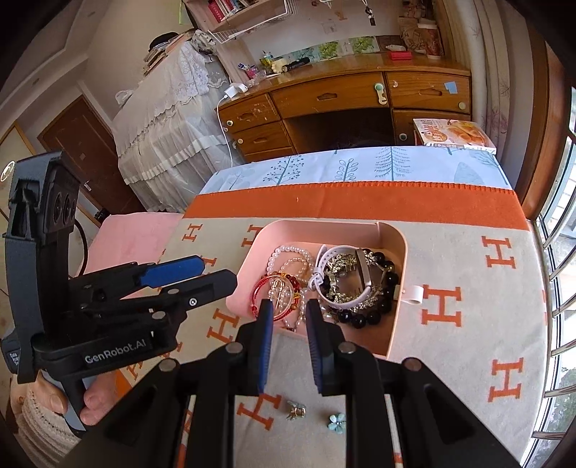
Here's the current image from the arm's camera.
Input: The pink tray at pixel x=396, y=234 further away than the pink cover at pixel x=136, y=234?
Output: no
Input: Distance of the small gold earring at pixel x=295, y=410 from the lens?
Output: 170 mm
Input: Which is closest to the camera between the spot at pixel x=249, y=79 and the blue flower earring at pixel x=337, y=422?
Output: the blue flower earring at pixel x=337, y=422
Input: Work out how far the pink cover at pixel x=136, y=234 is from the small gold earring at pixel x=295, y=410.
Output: 1072 mm
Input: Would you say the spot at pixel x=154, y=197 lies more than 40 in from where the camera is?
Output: yes
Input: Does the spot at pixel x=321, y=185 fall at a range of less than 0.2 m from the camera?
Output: no
